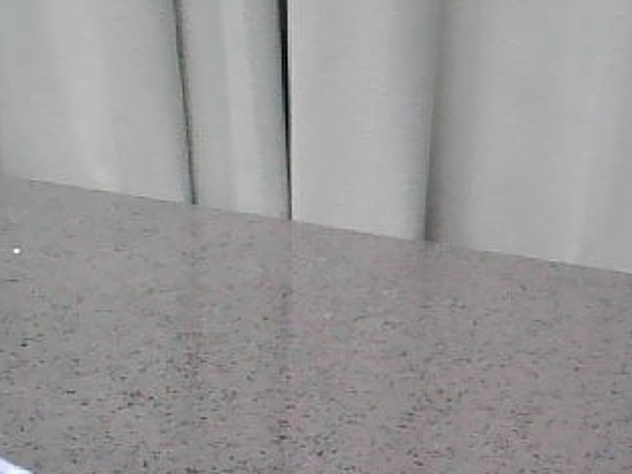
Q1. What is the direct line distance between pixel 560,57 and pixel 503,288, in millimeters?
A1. about 147 millimeters

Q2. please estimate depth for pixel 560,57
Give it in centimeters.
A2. about 60.7 centimeters

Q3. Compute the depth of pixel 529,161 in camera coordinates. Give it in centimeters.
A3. about 63.6 centimeters

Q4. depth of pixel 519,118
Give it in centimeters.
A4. about 63.4 centimeters

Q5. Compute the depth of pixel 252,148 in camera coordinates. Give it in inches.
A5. about 27.2 inches

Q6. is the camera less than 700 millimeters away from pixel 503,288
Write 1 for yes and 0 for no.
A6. 1

